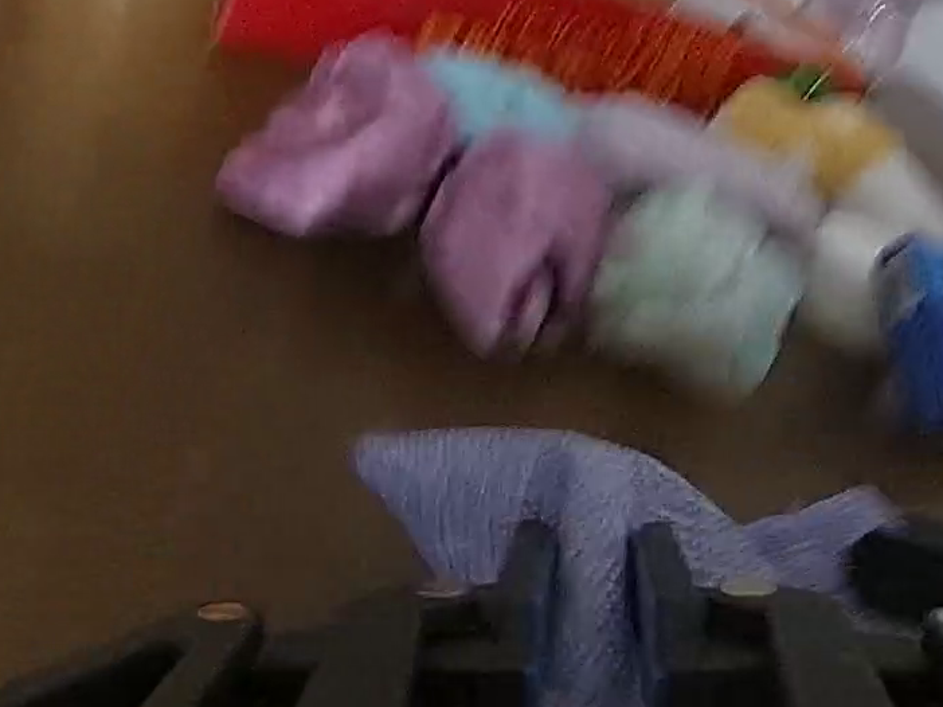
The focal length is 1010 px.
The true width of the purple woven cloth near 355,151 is 0.07 m.
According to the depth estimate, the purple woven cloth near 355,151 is 0.30 m from the camera.
